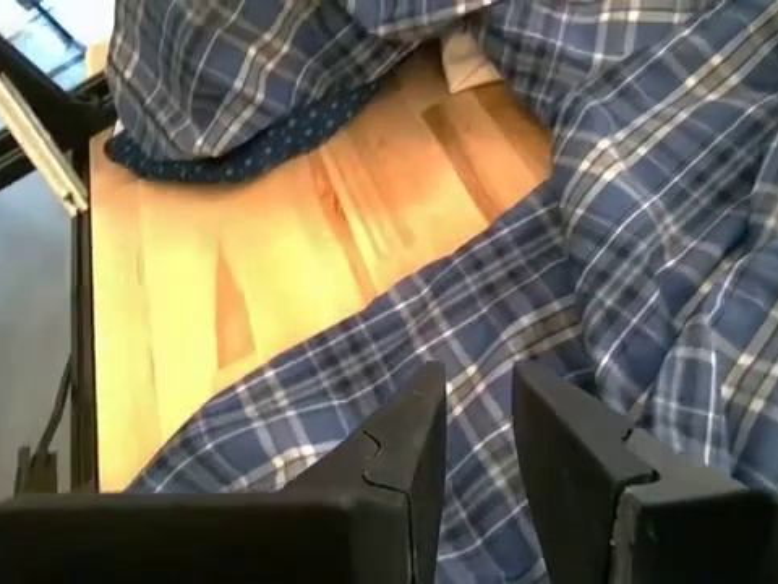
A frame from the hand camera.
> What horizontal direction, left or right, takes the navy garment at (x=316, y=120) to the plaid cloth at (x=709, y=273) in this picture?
right
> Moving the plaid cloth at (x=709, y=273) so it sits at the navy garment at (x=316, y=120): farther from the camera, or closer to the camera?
farther
